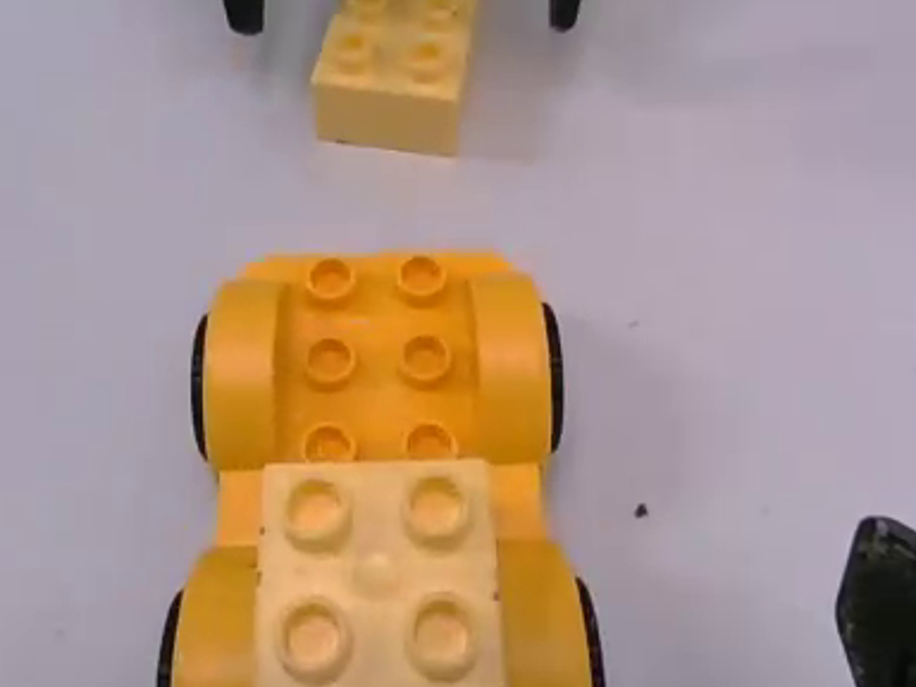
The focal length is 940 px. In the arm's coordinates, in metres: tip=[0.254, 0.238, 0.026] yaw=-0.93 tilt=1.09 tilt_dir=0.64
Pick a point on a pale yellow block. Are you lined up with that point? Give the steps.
Pale yellow block: at (380, 607)
Spot straight below the gripper: (391, 639)
Gap right in the image ≈ -0.001 m
Gap up in the image ≈ 0.003 m
Image right, in the arm's axes = (cos(yaw), sin(yaw)) = (cos(-0.93), sin(-0.93)) = (0.598, -0.802)
Image up, in the arm's axes = (-sin(yaw), cos(yaw)) = (0.802, 0.598)
Move = gap right * image right + gap up * image up = -0.001 * (0.598, -0.802) + 0.003 * (0.802, 0.598) = (0.002, 0.003) m
Target = tip + move = (0.254, 0.238) + (0.002, 0.003) = (0.256, 0.241) m
Distance to move = sqrt(0.002^2 + 0.003^2) = 0.004 m
Lined up (within 0.02 m)? 0.004 < 0.02, so yes
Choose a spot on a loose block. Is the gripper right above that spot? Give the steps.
Loose block: at (397, 70)
Spot straight below the gripper: (391, 639)
Gap right in the image ≈ 0.003 m
Gap up in the image ≈ 0.118 m
Image right, in the arm's axes = (cos(yaw), sin(yaw)) = (cos(-0.93), sin(-0.93)) = (0.598, -0.802)
Image up, in the arm's axes = (-sin(yaw), cos(yaw)) = (0.802, 0.598)
Move = gap right * image right + gap up * image up = 0.003 * (0.598, -0.802) + 0.118 * (0.802, 0.598) = (0.096, 0.068) m
Target = tip + move = (0.254, 0.238) + (0.096, 0.068) = (0.350, 0.306) m
Distance to move = sqrt(0.096^2 + 0.068^2) = 0.118 m
Lined up (within 0.02 m)? 0.118 >= 0.02, so no
